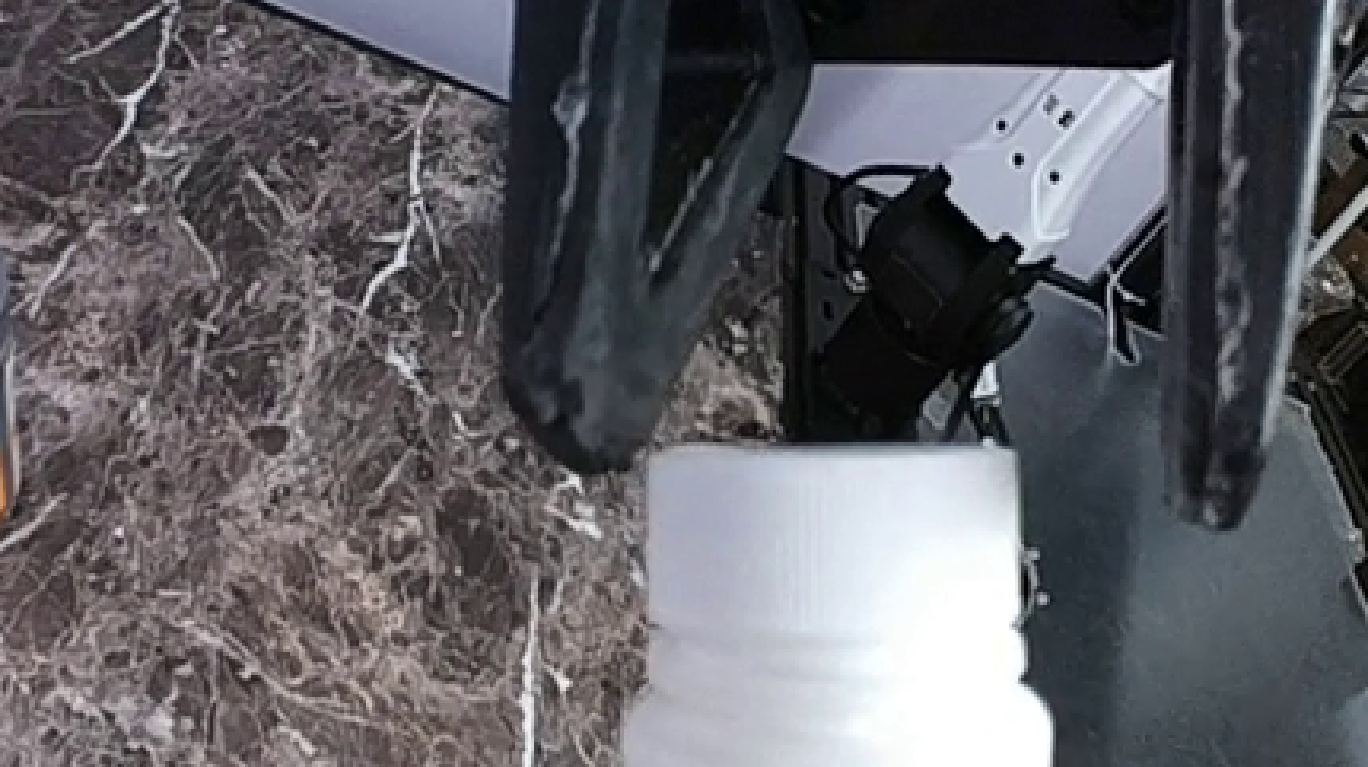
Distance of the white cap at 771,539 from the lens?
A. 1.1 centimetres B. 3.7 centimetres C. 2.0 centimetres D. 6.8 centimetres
D
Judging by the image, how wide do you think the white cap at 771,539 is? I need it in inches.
0.5 inches.
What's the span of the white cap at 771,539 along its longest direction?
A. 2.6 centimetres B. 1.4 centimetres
A
